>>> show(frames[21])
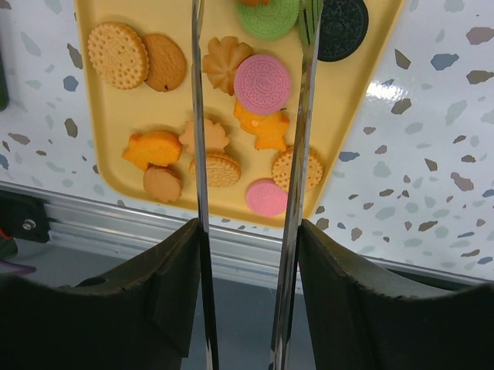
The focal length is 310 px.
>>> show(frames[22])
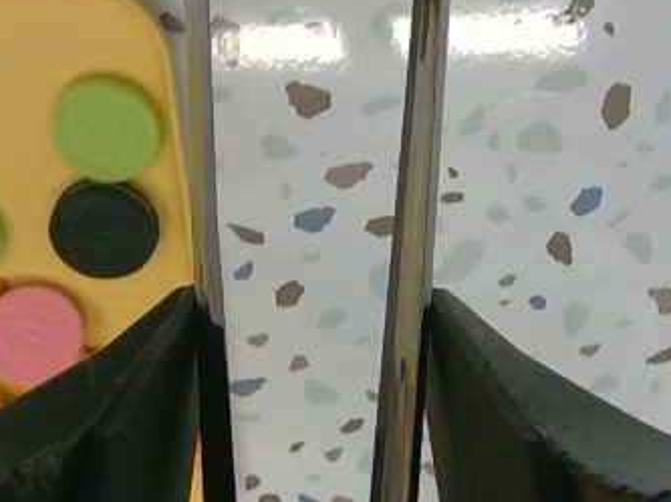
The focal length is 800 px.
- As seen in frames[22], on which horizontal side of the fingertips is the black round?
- Left
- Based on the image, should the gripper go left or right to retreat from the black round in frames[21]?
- Left
